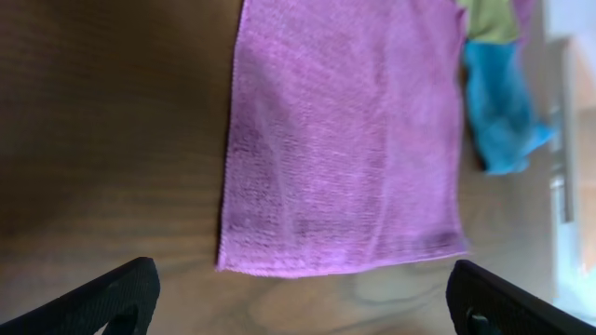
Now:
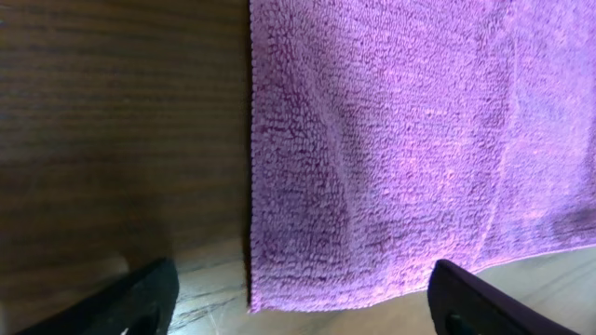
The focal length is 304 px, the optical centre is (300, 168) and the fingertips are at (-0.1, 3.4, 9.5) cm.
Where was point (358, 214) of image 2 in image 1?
[289, 210]
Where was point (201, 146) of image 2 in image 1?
[197, 156]
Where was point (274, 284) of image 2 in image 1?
[236, 246]
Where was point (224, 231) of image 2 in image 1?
[205, 213]
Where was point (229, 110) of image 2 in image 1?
[215, 136]
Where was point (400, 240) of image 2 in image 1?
[317, 232]
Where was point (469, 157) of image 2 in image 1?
[363, 186]
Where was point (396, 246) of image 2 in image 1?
[314, 235]
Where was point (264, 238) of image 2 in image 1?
[231, 217]
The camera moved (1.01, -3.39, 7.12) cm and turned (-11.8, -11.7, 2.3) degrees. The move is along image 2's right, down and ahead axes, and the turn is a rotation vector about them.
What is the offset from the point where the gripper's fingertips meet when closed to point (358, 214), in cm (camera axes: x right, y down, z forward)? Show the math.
Same point in image 1: (289, 210)
Lens distortion: small
With the camera's turn undone = (289, 210) rotated by (11.8, 11.7, -2.3) degrees = (352, 146)
Parallax in y = 146 - 214 = -68 px
Pixels from centre = 146 - 168 = -22 px
Depth = (focal length * move down - pixels from centre * move ahead) / parallax = (304 * (-3.39) - (-22) * 7.12) / (-68) = (-1030.56 - (-156.64)) / (-68) = -873.92 / (-68) = 12.9 cm
Right of the camera = (x - centre x) * depth / focal length = (358 - 300) * 12.9 / 304 = 2.5 cm
Down from the camera = (y - centre y) * depth / focal length = (214 - 168) * 12.9 / 304 = 2.0 cm
From the fingertips = (right, down, depth) - fingertips = (2.5, 2.0, 12.9) - (-0.1, 3.4, 9.5) = (2.6, -1.4, 3.4) cm
Would closing now pinch that exact spot? no
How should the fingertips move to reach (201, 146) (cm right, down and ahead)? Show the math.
Same point in image 1: (197, 156)
Lens distortion: small
With the camera's turn undone = (197, 156) rotated by (11.8, 11.7, -2.3) degrees = (259, 97)
Parallax in x = 259 - 201 = 58 px
Pixels from centre = 259 - 300 = -41 px
Depth = (focal length * move right - pixels from centre * move ahead) / parallax = (304 * 1.01 - (-41) * 7.12) / 58 = (307.04 - (-291.92)) / 58 = 598.96 / 58 = 10.3 cm
Right of the camera = (x - centre x) * depth / focal length = (201 - 300) * 10.3 / 304 = -3.4 cm
Down from the camera = (y - centre y) * depth / focal length = (146 - 168) * 10.3 / 304 = -0.7 cm
From the fingertips = (right, down, depth) - fingertips = (-3.4, -0.7, 10.3) - (-0.1, 3.4, 9.5) = (-3.3, -4.1, 0.8) cm
Would closing now pinch that exact spot? no
